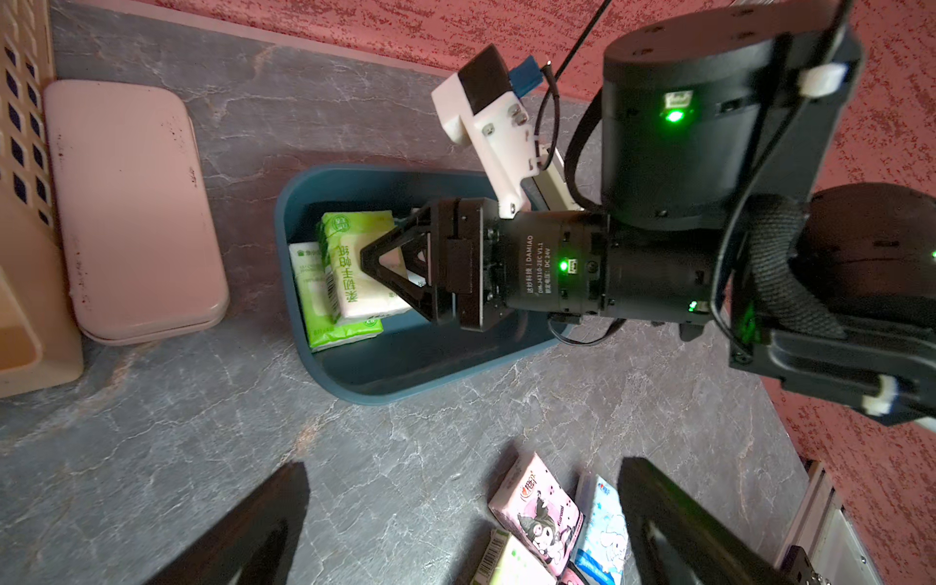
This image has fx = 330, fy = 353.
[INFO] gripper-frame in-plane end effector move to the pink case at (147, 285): Left by 18.6 centimetres, then up by 0.3 centimetres.
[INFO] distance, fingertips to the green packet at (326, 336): 16.6 centimetres.
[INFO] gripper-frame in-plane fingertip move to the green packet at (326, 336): Left by 9.6 centimetres, then down by 4.2 centimetres.
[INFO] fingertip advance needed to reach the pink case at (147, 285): 11.2 centimetres.
